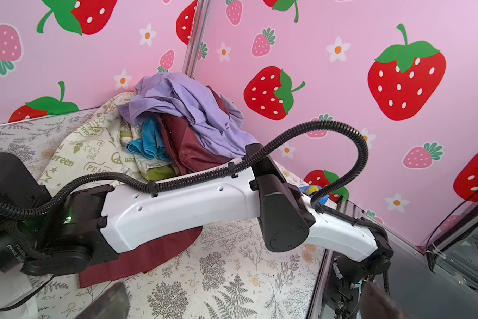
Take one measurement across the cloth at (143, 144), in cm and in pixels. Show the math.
Physical size ≈ 8.3 cm
Endpoints: (128, 150), (162, 138)
Size in pixels = sqrt((162 - 128)^2 + (150 - 138)^2) = 36 px
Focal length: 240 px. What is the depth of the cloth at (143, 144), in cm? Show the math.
Depth = focal length * physical size / size in pixels = 240 * 8.3 / 36 = 55.3 cm
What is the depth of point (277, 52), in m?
0.735
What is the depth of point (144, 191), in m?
0.252
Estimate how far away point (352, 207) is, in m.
0.761
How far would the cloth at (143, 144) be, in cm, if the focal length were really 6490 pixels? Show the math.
Depth = focal length * physical size / size in pixels = 6490 * 8.3 / 36 = 1496.3 cm
